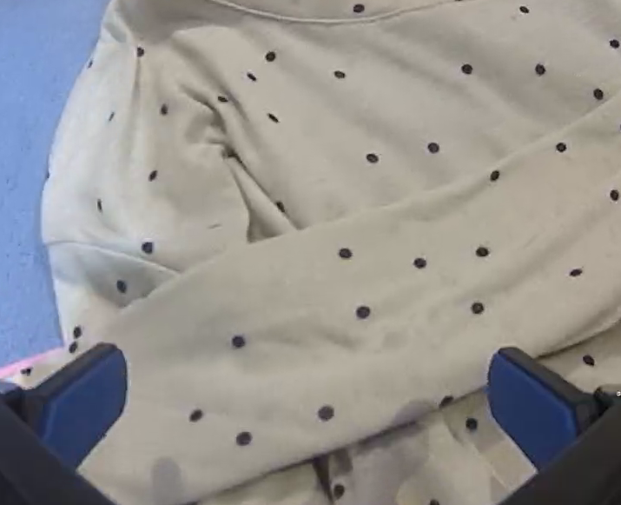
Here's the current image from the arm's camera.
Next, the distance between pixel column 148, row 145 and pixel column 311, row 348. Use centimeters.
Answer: 9.9 cm
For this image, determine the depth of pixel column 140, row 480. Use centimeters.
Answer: 19.8 cm
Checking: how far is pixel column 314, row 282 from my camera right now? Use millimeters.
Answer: 208 mm
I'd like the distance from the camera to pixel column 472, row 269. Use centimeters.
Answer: 21.5 cm
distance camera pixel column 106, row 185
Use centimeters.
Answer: 23.0 cm
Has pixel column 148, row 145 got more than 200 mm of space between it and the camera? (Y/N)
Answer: Y
